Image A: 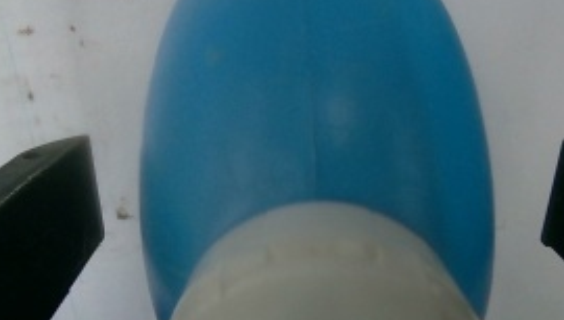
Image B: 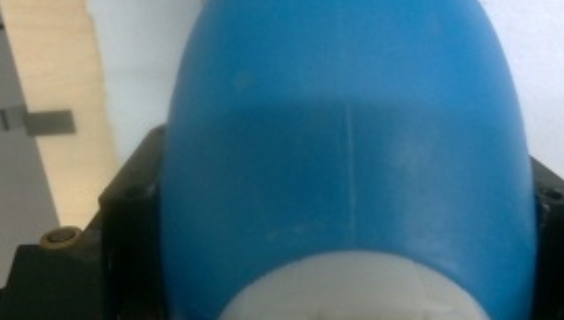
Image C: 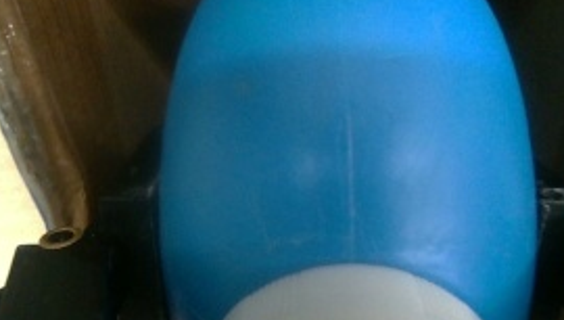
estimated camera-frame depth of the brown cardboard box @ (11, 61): 5.9cm
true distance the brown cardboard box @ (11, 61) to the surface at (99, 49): 2.5cm
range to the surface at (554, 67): 8.0cm
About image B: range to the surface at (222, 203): 6.9cm
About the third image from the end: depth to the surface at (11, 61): 21.9cm
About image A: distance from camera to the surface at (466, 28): 20.7cm
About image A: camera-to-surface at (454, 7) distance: 20.4cm
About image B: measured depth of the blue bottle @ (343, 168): 6.5cm
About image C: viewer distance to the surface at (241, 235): 6.8cm
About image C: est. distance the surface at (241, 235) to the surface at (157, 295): 2.4cm
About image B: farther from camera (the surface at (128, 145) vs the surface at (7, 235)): the surface at (7, 235)
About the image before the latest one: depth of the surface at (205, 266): 6.8cm
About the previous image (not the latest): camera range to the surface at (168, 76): 34.8cm
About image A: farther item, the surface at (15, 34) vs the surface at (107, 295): the surface at (107, 295)
